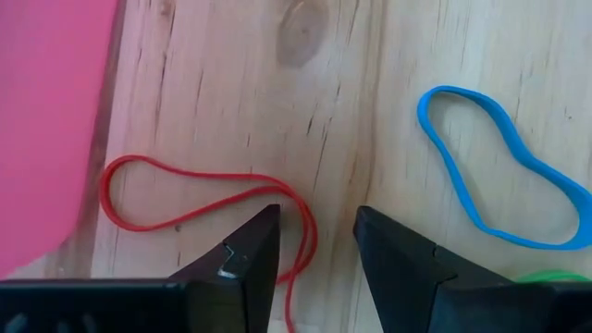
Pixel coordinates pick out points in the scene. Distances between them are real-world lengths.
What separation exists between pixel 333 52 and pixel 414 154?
0.143 feet

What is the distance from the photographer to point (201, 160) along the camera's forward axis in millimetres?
102

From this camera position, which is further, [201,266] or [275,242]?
[275,242]

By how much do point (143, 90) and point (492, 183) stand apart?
121 mm

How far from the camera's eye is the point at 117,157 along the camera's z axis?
103 millimetres

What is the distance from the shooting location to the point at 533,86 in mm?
96

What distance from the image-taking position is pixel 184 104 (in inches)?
4.02

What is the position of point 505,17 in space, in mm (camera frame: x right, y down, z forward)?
(68, -50, 97)

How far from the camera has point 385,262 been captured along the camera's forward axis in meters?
0.081

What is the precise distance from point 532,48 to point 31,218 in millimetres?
180

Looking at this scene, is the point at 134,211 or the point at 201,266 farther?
the point at 134,211

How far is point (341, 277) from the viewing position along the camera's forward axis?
0.101 m

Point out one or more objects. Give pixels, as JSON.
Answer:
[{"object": "red rubber band", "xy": [200, 200]}, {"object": "blue band", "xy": [496, 171]}]

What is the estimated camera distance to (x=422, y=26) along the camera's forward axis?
9.8cm

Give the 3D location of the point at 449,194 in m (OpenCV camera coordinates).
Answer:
(0.050, 0.008, 0.098)

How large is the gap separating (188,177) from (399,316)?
3.02 inches

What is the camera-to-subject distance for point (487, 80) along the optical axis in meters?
0.097
